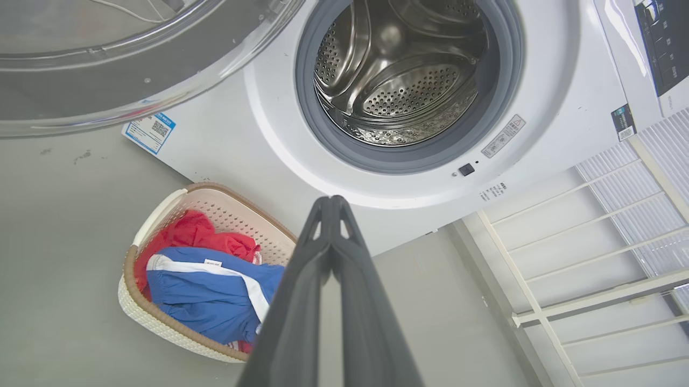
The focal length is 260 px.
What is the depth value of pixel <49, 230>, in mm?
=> Estimated at 391 millimeters.
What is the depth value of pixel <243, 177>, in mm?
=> Estimated at 550 millimeters.
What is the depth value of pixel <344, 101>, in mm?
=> Estimated at 845 millimeters.
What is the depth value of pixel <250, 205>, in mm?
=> Estimated at 511 millimeters.
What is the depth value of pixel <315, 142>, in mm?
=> Estimated at 496 millimeters.
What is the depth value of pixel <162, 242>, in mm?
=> Estimated at 454 millimeters.
